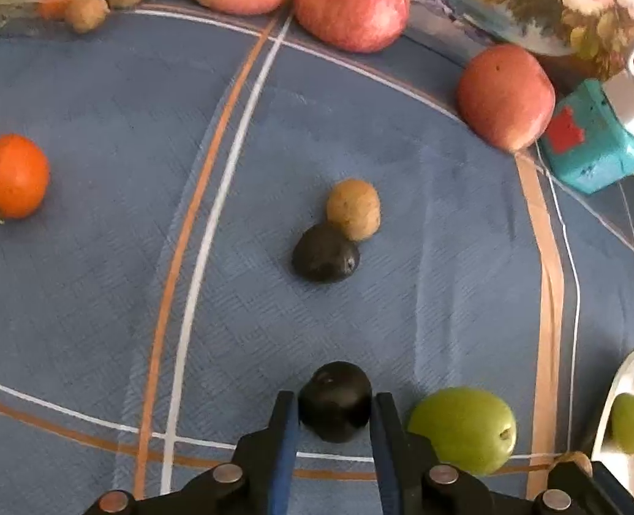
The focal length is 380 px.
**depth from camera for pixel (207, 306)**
I'd estimate 14.1 centimeters.

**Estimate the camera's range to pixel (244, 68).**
Depth: 19.1 centimeters.

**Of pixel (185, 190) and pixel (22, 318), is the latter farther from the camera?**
no

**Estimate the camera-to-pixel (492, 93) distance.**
That's 21.9 centimeters.

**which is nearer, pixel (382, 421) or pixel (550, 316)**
pixel (382, 421)

